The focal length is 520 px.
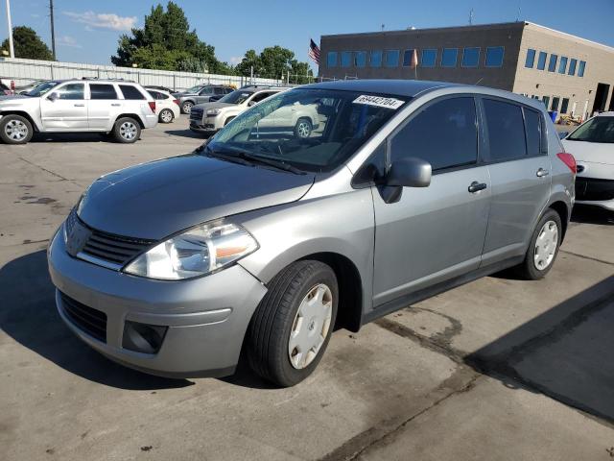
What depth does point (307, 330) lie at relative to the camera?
292 cm

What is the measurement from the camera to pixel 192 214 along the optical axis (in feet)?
8.68

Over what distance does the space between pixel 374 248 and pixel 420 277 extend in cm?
61

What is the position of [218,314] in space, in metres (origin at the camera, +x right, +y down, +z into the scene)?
(-0.43, 0.41, 2.50)

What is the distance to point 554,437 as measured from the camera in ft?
8.91

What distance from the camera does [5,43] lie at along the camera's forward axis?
77.4 meters

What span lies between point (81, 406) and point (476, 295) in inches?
130

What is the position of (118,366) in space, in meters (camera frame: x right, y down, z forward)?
(-1.13, 0.81, 3.11)

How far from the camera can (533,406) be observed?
2.98 meters

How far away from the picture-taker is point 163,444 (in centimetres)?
247

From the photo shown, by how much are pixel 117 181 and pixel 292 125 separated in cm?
129

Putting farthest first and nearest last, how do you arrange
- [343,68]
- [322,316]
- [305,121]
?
1. [343,68]
2. [305,121]
3. [322,316]

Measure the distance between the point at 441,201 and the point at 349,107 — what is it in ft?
3.01

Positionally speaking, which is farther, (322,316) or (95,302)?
(322,316)

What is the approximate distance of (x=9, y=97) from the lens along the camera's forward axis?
12.8 meters

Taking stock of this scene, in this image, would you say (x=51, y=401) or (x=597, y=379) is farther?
(x=597, y=379)

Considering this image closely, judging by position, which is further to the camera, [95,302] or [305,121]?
[305,121]

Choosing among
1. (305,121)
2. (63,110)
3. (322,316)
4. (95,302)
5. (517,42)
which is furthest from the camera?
(517,42)

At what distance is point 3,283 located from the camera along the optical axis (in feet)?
13.8

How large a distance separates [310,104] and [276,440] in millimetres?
2474

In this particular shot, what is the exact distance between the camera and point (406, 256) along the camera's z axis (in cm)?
339

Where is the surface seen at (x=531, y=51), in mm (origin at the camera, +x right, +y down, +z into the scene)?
(20049, -15945, 46188)

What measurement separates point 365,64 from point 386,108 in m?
56.5
